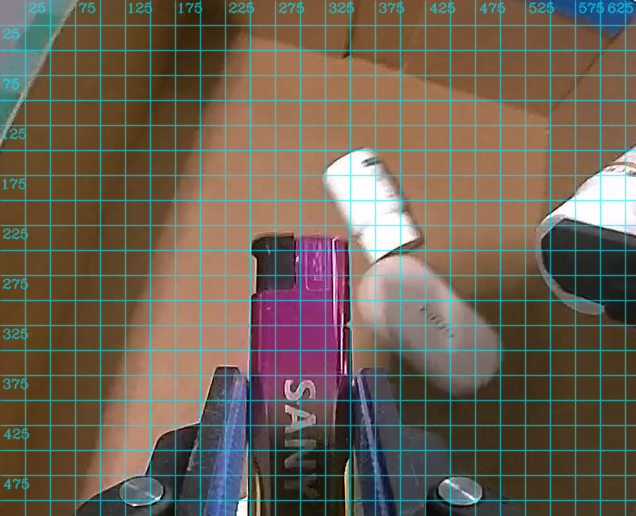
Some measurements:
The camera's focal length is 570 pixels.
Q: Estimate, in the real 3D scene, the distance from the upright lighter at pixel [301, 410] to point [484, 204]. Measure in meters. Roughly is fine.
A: 0.20
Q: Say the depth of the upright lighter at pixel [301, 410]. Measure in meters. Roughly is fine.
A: 0.12
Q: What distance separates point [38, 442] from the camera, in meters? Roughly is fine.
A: 0.23
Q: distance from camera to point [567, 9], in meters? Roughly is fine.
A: 0.22
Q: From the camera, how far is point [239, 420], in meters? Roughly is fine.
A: 0.11
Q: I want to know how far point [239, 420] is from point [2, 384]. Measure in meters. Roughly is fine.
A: 0.14
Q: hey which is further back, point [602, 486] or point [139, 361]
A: point [139, 361]
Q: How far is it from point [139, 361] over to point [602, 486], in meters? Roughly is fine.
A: 0.20
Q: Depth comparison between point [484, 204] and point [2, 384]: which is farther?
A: point [484, 204]
